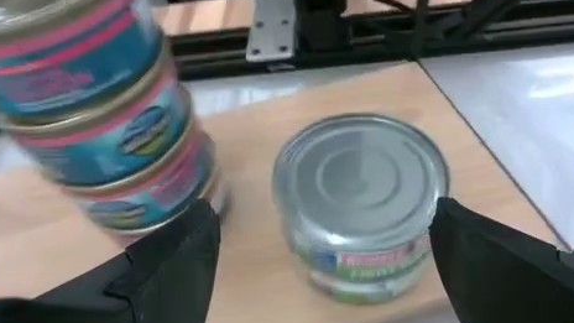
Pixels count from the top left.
What is the Euclidean distance between the surface at (63, 230) and the surface at (433, 236)? Measure in inches. No need to be exact. Answer: 10 in
Farther one, the surface at (375, 20) or the surface at (145, 152)? Answer: the surface at (375, 20)
Guess how far the surface at (63, 230) is from the lens. Measure in inches. No need to be exact. Answer: 11 in
